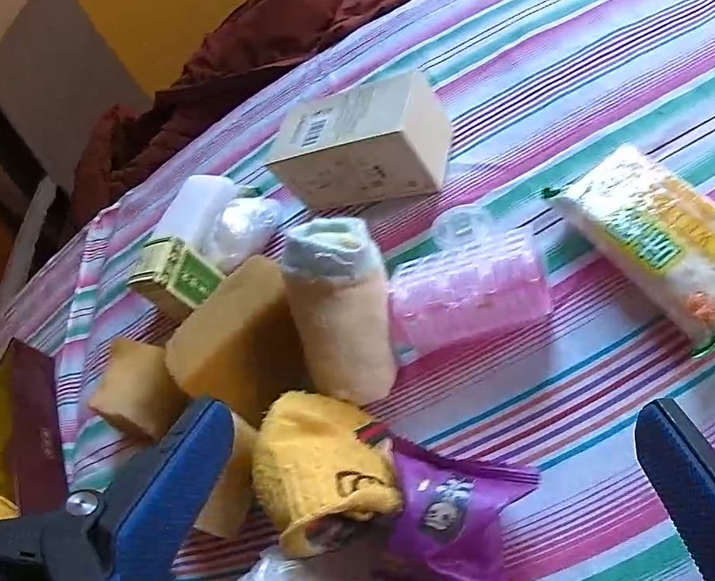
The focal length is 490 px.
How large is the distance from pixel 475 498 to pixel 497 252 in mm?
93

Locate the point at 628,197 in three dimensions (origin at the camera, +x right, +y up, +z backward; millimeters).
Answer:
(112, 38, -176)

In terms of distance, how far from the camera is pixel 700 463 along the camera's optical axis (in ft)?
0.232

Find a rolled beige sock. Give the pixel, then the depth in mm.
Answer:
[338,314], 189 mm

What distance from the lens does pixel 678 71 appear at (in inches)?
8.30

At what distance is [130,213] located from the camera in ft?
1.592

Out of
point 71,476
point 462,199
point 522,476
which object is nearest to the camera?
point 522,476

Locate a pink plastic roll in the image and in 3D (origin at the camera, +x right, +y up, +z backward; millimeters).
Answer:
[472, 290], at (44, 0, -184)

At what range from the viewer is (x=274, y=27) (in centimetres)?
51.1

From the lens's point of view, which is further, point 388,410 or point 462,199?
point 462,199

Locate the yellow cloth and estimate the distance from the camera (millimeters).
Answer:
(318, 471), 156 millimeters

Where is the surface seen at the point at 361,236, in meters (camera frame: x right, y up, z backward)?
(0.001, 0.021, -0.186)

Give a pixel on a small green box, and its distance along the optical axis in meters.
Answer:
[177, 274], 0.259 meters

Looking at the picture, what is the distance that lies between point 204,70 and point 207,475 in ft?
1.877

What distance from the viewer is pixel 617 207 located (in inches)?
6.98

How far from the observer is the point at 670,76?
212mm

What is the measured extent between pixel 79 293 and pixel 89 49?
696 mm

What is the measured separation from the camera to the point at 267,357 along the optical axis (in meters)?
0.231

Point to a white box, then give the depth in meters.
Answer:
[366,152], 0.250 meters

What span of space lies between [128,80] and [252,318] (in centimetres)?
93.4

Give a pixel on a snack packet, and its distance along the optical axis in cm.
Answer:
(668, 239), 15.7 cm

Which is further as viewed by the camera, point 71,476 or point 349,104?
point 71,476

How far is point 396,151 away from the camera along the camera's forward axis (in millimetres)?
243
